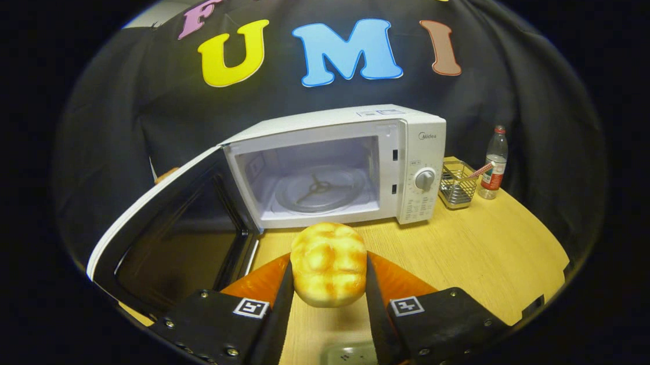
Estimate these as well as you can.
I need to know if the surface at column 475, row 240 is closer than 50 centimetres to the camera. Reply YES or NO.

YES.

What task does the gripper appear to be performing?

Placing bread in a microwave

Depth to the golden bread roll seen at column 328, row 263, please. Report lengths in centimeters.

12 centimetres.

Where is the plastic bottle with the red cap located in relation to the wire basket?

The bottle stands next to the wire basket, on its right.

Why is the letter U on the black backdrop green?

It is not green; it is yellow.

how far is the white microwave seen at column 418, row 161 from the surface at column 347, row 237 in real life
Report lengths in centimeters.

21 centimetres.

